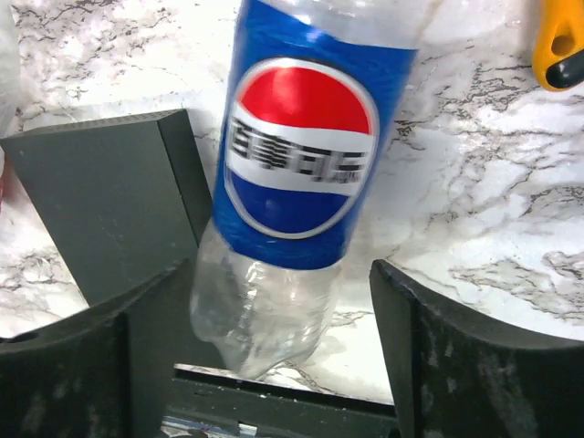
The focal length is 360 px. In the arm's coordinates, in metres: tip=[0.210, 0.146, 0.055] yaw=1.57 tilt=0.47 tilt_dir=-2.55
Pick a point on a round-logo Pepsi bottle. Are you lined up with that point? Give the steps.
Round-logo Pepsi bottle: pixel (297, 164)
Where the gripper would land: (280, 268)
Gap right in the picture ≈ 0.012 m
Gap up in the picture ≈ 0.050 m
Picture right, in the arm's axes = (cos(yaw), sin(yaw)) = (cos(1.57), sin(1.57)) = (0.001, 1.000)
Picture up, in the arm's axes = (-sin(yaw), cos(yaw)) = (-1.000, 0.001)
Move = gap right × picture right + gap up × picture up = 0.012 × (0.001, 1.000) + 0.050 × (-1.000, 0.001) = (-0.050, 0.012) m
New position = tip + move = (0.210, 0.146) + (-0.050, 0.012) = (0.160, 0.158) m
Length of the move = √((-0.050)² + 0.012²) = 0.051 m
Lined up (within 0.02 m)? 0.051 ≥ 0.02, so no
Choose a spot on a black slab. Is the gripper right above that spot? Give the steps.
Black slab: pixel (100, 201)
Where the gripper would land: (280, 268)
Gap right in the picture ≈ -0.103 m
Gap up in the picture ≈ 0.012 m
Picture right, in the arm's axes = (cos(yaw), sin(yaw)) = (cos(1.57), sin(1.57)) = (0.001, 1.000)
Picture up, in the arm's axes = (-sin(yaw), cos(yaw)) = (-1.000, 0.001)
Move = gap right × picture right + gap up × picture up = -0.103 × (0.001, 1.000) + 0.012 × (-1.000, 0.001) = (-0.012, -0.103) m
New position = tip + move = (0.210, 0.146) + (-0.012, -0.103) = (0.198, 0.043) m
Length of the move = √((-0.012)² + (-0.103)²) = 0.104 m
Lined up (within 0.02 m)? 0.104 ≥ 0.02, so no
